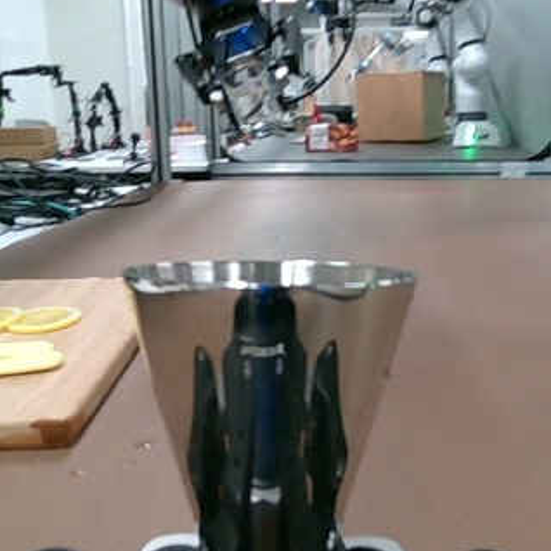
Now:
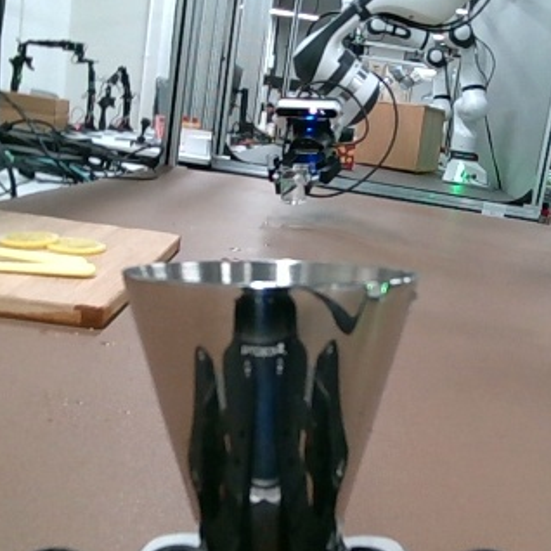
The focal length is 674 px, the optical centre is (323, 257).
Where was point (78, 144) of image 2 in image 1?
[61, 176]
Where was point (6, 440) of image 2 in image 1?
out of view
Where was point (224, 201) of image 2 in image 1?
[226, 213]
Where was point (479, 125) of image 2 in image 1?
[482, 81]
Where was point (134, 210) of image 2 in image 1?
[125, 243]
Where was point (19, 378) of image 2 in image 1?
out of view
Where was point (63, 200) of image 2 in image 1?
[43, 248]
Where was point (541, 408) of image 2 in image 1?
out of view
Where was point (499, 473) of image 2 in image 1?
out of view
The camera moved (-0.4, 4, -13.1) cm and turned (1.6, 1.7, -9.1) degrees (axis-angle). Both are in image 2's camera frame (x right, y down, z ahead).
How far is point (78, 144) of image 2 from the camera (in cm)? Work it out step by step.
Same point in image 1: (61, 176)
Lens distortion: small
With the camera's turn undone = (61, 176) rotated by (-1.6, -1.7, 9.1) degrees = (54, 152)
Shift in x = 54 - 78 = -24 px
Pixels from centre = 54 - 323 = -269 px
Depth = (focal length * move right - pixels from centre * move ahead) / shift = (674 * (-0.4) - (-269) * (-13.1)) / (-24) = (-269.6 - 3523.9) / (-24) = -3793.5 / (-24) = 158.1 cm
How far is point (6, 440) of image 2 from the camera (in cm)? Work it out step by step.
Same point in image 1: out of view, so can't triangulate
Depth by eye: about 33.0 cm
